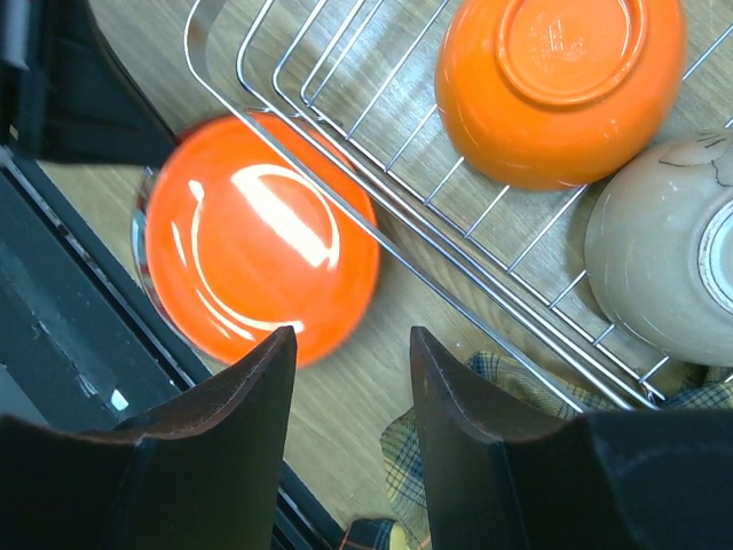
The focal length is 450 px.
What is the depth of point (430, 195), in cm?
27.6
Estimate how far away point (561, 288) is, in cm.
26.5
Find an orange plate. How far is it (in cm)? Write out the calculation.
Location: (253, 254)
Opposite edges: (157, 180), (340, 341)
Span in pixels = √((340 - 157)² + (341 - 180)²) = 244 px
Actual span ≈ 14.6 cm
Depth = focal length × actual span / span in pixels = 450 × 14.6 / 244 = 26.9 cm
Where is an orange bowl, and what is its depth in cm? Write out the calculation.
Location: (556, 88)
Opposite edges: (436, 95), (676, 95)
Span in pixels = 676 - 436 = 240 px
Actual span ≈ 10.5 cm
Depth = focal length × actual span / span in pixels = 450 × 10.5 / 240 = 19.7 cm
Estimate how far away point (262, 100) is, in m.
0.275
